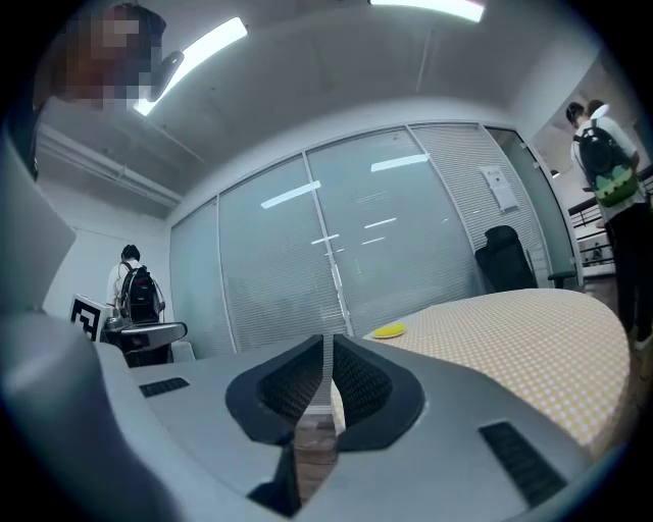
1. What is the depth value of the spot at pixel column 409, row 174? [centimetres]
111.3 centimetres.
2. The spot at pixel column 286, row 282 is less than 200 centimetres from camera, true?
Yes.
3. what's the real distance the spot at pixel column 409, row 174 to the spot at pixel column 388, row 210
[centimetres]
40.3 centimetres.
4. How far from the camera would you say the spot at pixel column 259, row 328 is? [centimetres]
119.6 centimetres.
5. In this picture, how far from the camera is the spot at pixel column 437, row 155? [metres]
1.077 metres.
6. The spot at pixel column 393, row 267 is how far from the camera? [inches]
41.6 inches.
